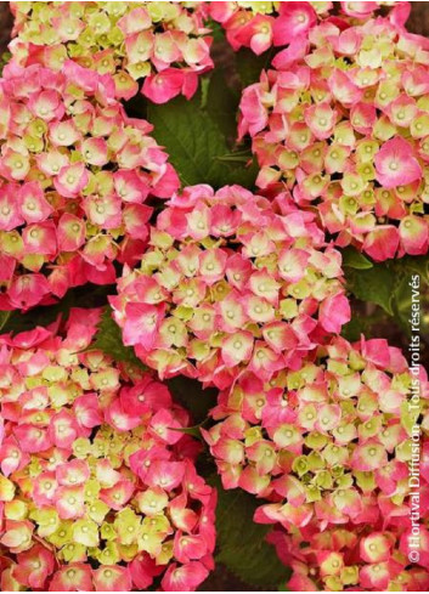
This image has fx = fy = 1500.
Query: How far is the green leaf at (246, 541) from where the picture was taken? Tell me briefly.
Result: Close to 102.1 cm.
